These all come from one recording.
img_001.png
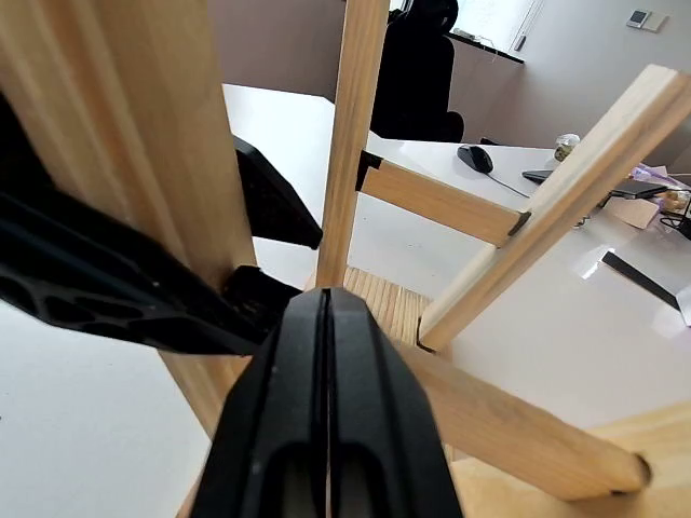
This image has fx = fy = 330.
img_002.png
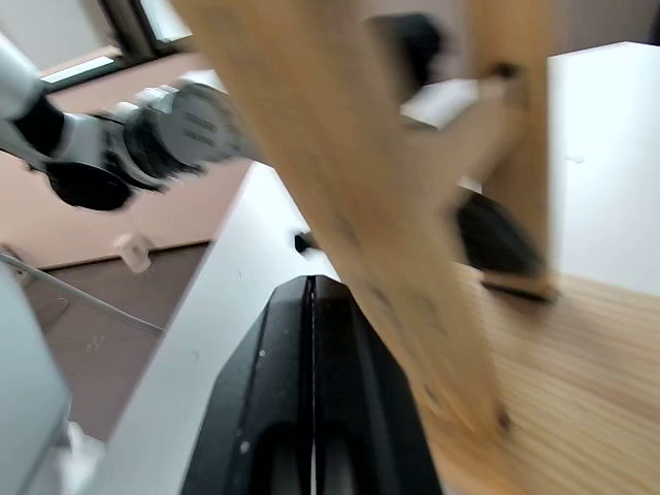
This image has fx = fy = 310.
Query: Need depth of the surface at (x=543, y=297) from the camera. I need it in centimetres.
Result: 19.9 centimetres
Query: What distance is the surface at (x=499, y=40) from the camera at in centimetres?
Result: 12.6 centimetres
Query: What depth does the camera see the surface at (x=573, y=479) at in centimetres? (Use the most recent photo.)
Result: 13.0 centimetres
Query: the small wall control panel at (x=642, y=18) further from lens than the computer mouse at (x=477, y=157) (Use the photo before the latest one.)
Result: Yes
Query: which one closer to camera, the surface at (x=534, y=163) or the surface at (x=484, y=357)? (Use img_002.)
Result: The surface at (x=484, y=357)
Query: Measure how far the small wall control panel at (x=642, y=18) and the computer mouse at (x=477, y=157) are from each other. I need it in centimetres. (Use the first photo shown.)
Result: 191.0 centimetres
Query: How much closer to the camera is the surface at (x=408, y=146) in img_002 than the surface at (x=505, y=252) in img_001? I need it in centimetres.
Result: 13.0 centimetres
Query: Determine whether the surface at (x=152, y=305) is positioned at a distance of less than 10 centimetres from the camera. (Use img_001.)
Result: Yes
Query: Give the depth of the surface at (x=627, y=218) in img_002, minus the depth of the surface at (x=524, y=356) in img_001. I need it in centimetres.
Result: -8.2 centimetres
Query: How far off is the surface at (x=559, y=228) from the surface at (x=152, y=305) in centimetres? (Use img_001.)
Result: 21.3 centimetres
